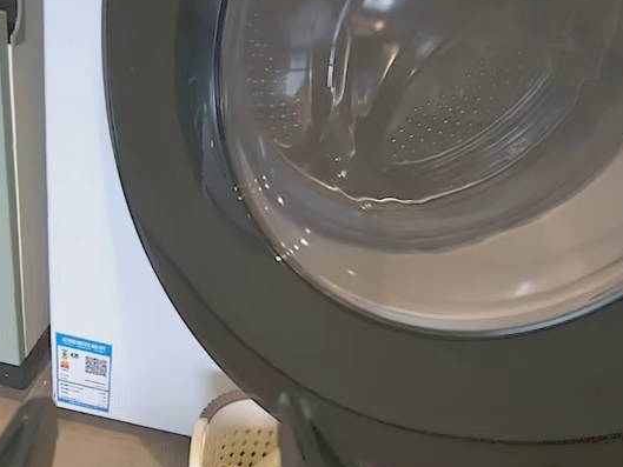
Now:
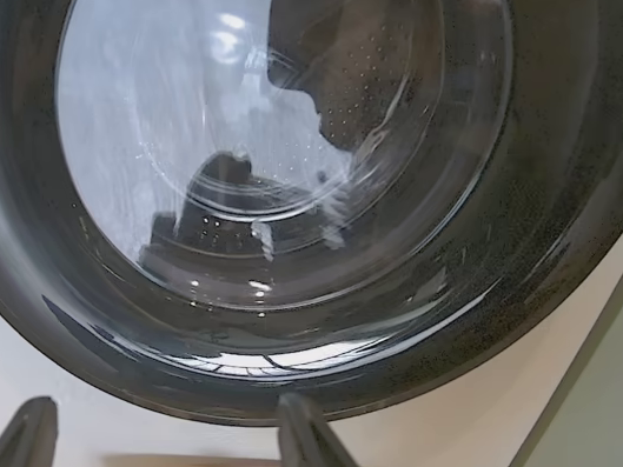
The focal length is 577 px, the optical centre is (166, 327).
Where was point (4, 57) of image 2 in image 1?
out of view
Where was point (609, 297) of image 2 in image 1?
out of view
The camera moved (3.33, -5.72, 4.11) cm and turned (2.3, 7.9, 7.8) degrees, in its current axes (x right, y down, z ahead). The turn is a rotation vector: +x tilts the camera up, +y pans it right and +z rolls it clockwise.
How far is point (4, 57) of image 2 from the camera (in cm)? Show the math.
Match in image 1: out of view, so can't triangulate
Depth by eye: about 34.9 cm
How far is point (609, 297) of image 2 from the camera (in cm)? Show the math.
Match in image 1: out of view, so can't triangulate
Depth by eye: about 44.4 cm
